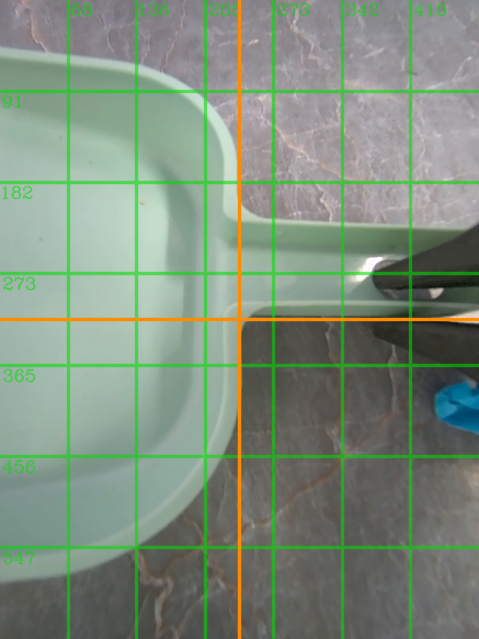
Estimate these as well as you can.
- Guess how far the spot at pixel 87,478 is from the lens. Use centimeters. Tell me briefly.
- Roughly 8.7cm.
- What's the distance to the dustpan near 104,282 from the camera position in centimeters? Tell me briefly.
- Maybe 9.9cm.
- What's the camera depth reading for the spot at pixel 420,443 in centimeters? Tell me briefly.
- Somewhere near 9.1cm.
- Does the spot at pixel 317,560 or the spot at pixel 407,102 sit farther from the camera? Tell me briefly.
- Looks like the spot at pixel 407,102.
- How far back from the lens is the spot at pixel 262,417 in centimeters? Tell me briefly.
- It's roughly 9.4cm from the lens.
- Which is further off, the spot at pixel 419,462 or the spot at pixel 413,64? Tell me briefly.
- The farther one is the spot at pixel 413,64.
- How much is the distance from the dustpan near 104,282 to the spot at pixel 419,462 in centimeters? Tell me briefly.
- approx 11.9cm
